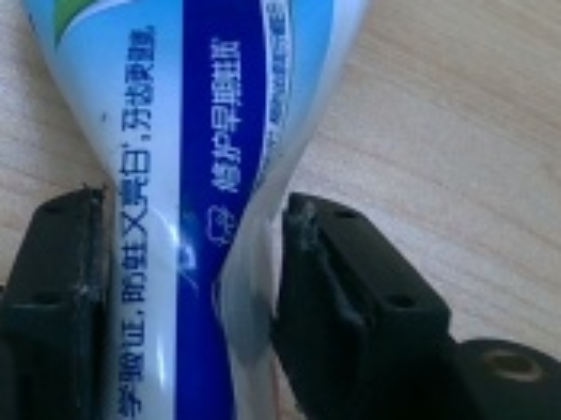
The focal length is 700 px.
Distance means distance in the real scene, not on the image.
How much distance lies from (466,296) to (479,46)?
5.0 cm

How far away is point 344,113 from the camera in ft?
0.450

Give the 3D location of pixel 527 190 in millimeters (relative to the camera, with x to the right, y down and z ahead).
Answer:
(46, -4, 147)

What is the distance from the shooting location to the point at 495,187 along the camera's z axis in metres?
0.145

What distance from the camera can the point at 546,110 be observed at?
152 millimetres

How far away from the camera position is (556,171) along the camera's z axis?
0.493 ft

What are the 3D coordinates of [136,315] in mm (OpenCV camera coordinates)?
(-16, 12, 77)

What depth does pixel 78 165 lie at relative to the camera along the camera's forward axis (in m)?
0.118

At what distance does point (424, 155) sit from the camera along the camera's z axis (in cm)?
14.1

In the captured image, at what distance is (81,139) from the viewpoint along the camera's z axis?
4.68 inches

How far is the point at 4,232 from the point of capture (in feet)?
0.366

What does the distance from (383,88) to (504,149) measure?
2.7 centimetres

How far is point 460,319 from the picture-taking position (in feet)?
0.451

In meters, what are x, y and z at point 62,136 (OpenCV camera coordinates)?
(-0.038, -0.013, 0.118)
